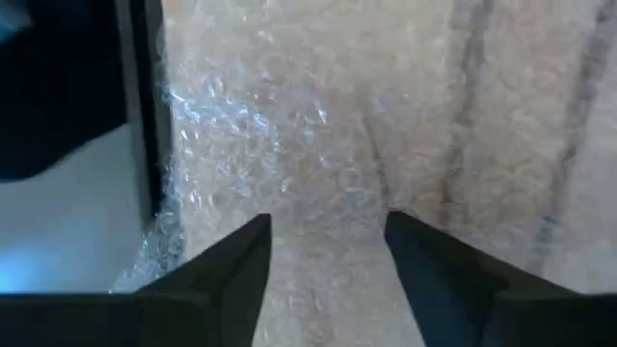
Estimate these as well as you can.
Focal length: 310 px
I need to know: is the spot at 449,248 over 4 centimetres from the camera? Yes.
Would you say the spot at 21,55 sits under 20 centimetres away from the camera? Yes.
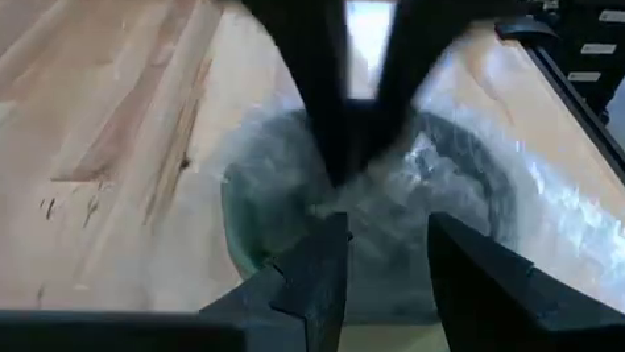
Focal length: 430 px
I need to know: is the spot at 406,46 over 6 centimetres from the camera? Yes.
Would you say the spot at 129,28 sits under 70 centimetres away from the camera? Yes.
